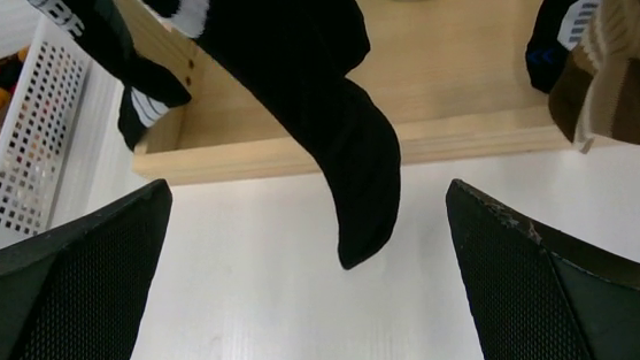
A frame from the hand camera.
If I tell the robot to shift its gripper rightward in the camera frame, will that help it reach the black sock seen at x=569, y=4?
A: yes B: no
A
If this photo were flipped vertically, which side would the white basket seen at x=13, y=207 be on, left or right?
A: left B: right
A
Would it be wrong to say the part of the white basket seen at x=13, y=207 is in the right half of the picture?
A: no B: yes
B
